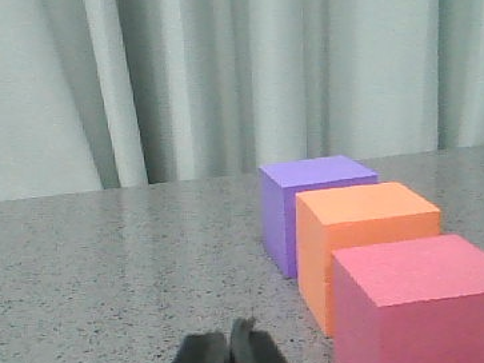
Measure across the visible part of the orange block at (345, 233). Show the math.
True size ≈ 7.7 cm
Opposite edges: (299, 278), (399, 183)
Apparent size = √((399 − 299)² + (278 − 183)²) = 138 px
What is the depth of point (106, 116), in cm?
62.7
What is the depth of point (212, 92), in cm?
64.1
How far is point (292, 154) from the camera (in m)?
0.657
